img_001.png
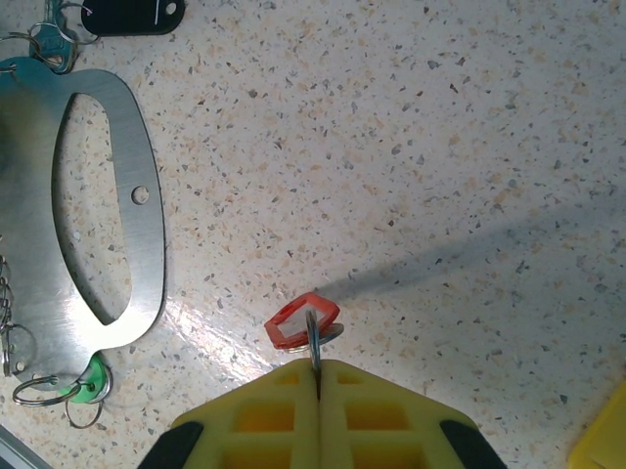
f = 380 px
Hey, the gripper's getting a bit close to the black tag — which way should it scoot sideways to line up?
left

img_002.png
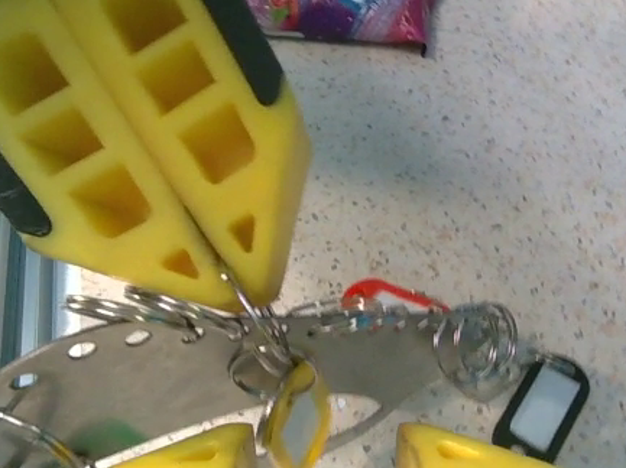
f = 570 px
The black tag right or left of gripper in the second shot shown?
right

